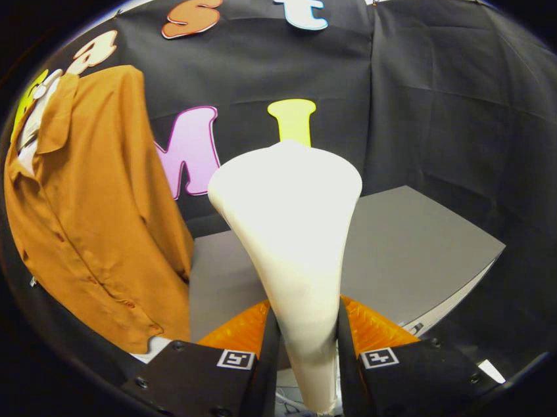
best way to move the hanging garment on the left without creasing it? lift it gently from the top
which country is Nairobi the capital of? Kenya
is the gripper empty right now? no, it's holding something white
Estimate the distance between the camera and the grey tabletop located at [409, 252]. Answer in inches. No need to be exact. roughly 11 in
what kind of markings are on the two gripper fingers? black and white square tags
